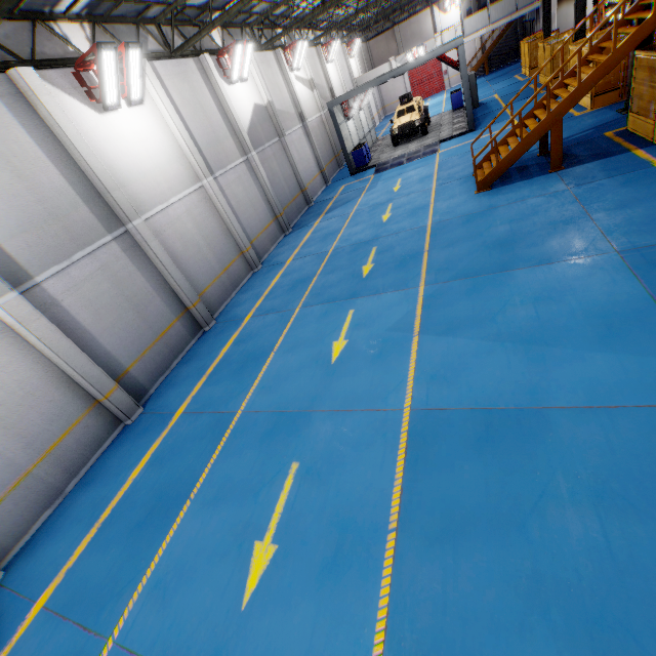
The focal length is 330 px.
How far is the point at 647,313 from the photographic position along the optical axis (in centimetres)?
551

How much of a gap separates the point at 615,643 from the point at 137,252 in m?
12.1

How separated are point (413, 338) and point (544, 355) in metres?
2.45

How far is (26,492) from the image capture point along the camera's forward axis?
703 centimetres

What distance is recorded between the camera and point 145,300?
394 inches

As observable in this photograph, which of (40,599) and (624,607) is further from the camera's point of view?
(40,599)

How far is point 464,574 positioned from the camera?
3777mm

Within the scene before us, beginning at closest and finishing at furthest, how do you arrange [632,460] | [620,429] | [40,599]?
[632,460] → [620,429] → [40,599]

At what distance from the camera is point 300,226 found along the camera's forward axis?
58.6 ft

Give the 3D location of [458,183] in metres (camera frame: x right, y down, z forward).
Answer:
(5.42, -5.98, 13.61)

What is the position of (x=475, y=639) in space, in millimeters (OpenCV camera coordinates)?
(1502, 3177, 3350)

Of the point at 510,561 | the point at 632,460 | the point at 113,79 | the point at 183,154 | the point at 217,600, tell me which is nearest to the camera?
the point at 510,561

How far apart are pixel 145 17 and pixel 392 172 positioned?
1291 centimetres

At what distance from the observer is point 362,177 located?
2112cm

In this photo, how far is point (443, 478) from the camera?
4.70 meters

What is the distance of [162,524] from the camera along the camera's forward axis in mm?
5965

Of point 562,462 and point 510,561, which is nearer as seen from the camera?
point 510,561

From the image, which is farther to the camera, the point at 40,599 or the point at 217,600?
the point at 40,599

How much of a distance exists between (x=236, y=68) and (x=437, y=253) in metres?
13.0

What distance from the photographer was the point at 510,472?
14.5 feet

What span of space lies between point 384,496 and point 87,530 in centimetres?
610

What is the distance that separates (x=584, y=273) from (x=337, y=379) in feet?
18.4

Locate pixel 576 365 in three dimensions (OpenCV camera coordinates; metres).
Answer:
(3.99, 0.60, 5.26)
